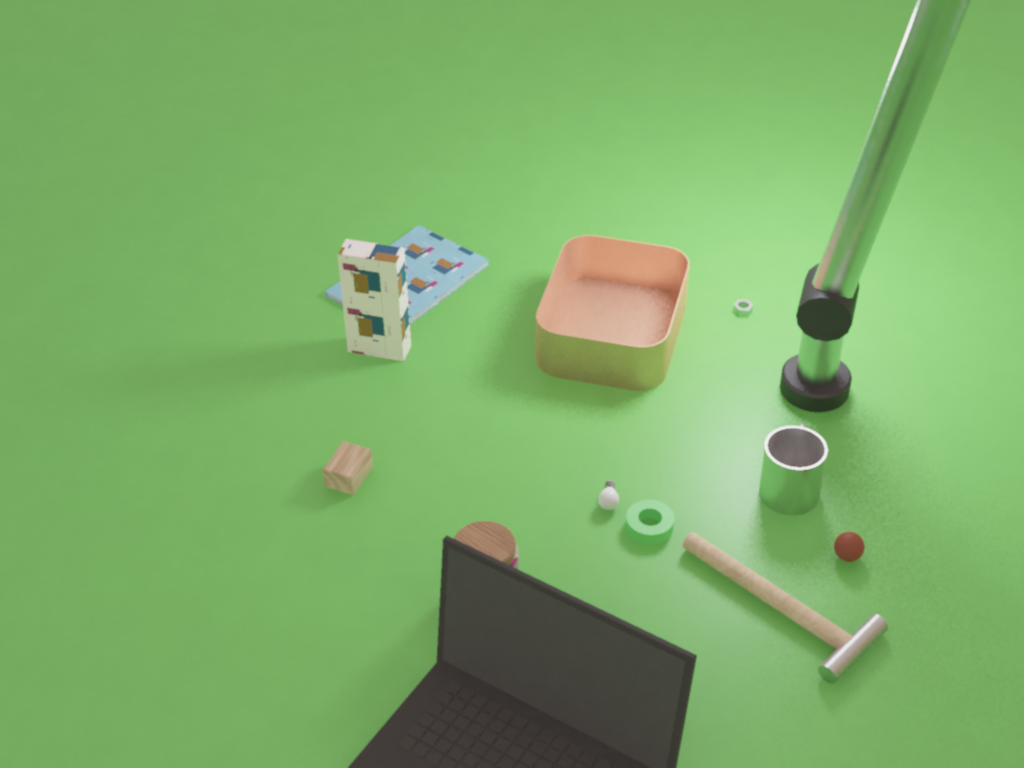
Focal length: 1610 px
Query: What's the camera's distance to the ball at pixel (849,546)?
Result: 2.07 m
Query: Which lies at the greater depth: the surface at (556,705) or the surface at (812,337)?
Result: The surface at (812,337)
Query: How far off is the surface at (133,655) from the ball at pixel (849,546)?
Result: 0.92 m
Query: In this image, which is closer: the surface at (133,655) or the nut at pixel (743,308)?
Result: The surface at (133,655)
